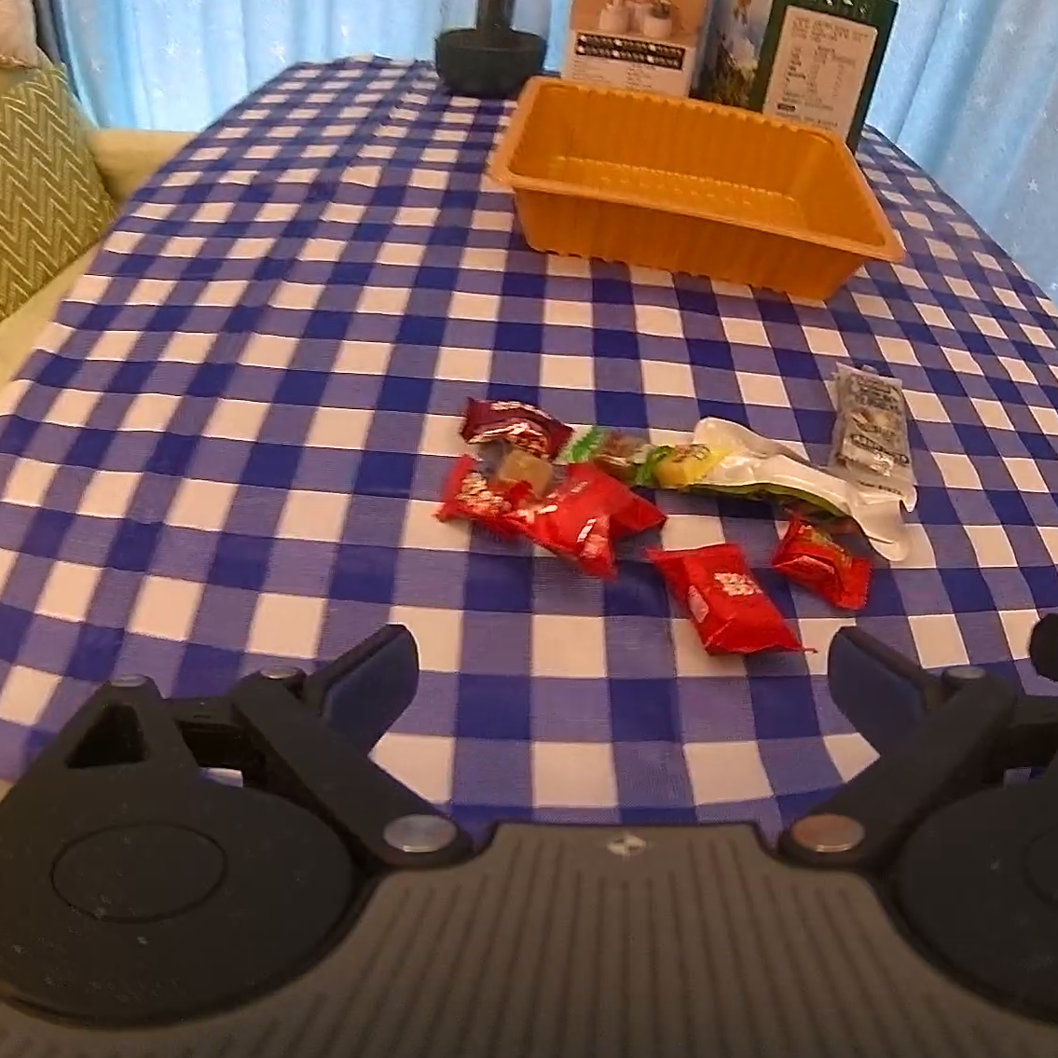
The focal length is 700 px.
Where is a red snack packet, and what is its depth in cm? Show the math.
Position in the image: (713, 583)
Edge pixels: (692, 621), (754, 581)
Apparent span = sqrt((754 - 692)^2 + (621 - 581)^2) = 74 px
True span: about 2.9 cm
Depth = focal length * true span / apparent span = 700 * 2.9 / 74 = 27.4 cm
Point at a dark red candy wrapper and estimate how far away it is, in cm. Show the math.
Position in the image: (515, 424)
Edge pixels: (464, 416), (569, 438)
Apparent span = sqrt((569 - 464)^2 + (438 - 416)^2) = 107 px
True span: about 5.1 cm
Depth = focal length * true span / apparent span = 700 * 5.1 / 107 = 33.4 cm
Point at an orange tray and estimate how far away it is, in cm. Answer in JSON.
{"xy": [583, 155], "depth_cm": 55.4}
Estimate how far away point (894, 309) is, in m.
0.485
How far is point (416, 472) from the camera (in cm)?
31.0
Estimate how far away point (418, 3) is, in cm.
85.4
